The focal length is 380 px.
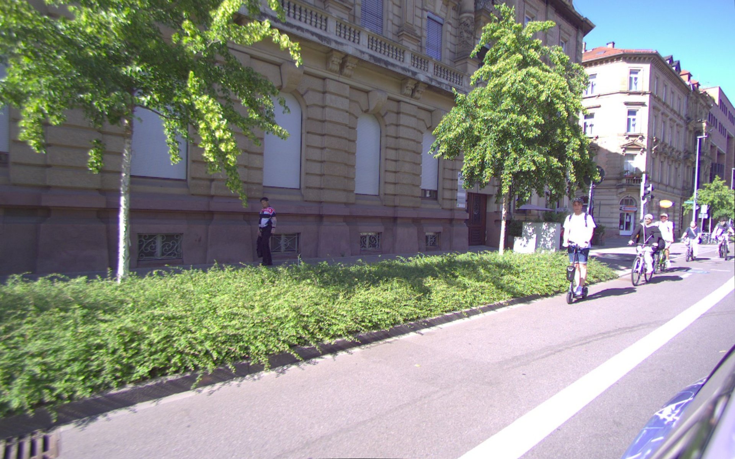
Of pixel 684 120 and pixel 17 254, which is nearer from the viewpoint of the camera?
pixel 17 254

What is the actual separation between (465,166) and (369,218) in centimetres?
415

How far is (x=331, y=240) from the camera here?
12102mm

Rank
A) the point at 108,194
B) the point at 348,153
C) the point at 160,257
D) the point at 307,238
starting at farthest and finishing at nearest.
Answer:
the point at 348,153 → the point at 307,238 → the point at 160,257 → the point at 108,194

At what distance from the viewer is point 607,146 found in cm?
3439

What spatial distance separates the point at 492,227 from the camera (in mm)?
18671

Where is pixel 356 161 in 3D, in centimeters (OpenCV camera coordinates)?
(-20, -213, 1333)

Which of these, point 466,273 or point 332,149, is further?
point 332,149

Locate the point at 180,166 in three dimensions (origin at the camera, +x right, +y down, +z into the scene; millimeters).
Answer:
(-4663, -1452, 9718)

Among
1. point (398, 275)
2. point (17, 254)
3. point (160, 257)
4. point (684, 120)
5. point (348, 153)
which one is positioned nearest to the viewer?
point (398, 275)

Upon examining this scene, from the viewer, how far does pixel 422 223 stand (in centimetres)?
1513

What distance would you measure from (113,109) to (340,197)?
7.99 metres

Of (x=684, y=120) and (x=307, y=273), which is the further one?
(x=684, y=120)

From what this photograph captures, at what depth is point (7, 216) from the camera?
295 inches

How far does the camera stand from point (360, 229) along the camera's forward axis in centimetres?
1307

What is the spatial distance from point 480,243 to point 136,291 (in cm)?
1621

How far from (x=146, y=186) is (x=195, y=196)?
1100 mm

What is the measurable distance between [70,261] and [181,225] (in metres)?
2.31

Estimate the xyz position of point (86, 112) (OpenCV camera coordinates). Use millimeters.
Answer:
(-3954, -1549, 5439)

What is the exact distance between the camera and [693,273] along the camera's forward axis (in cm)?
1161

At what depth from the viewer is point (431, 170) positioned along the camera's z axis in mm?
15873

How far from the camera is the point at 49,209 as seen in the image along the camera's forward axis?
7.93 meters

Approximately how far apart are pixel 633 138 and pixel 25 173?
40.8m
